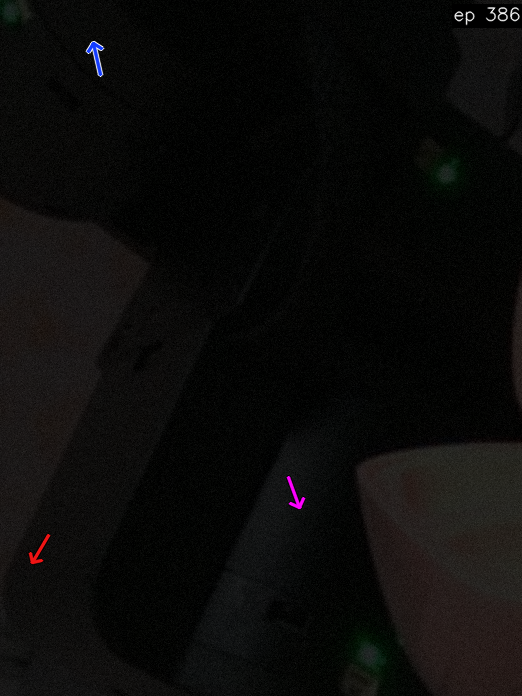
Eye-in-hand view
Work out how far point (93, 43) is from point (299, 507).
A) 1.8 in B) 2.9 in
B

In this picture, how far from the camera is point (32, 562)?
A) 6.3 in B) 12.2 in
A

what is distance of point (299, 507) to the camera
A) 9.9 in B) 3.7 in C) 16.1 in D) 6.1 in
D

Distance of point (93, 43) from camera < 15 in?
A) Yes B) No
A

